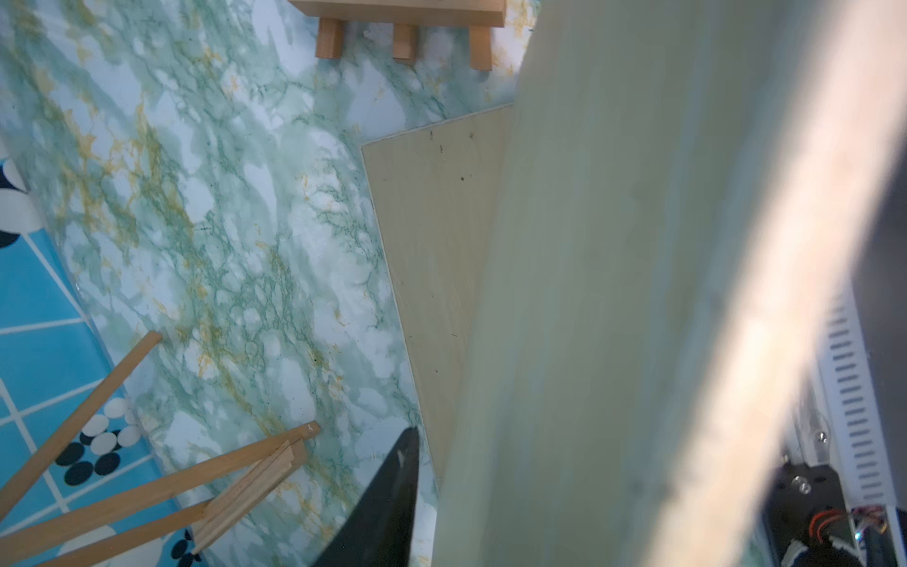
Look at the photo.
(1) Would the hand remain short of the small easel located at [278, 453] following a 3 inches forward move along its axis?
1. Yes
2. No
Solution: 1
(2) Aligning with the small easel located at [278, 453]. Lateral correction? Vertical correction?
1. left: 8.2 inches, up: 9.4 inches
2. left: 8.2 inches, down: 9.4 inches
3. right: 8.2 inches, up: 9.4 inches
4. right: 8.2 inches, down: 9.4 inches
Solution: 2
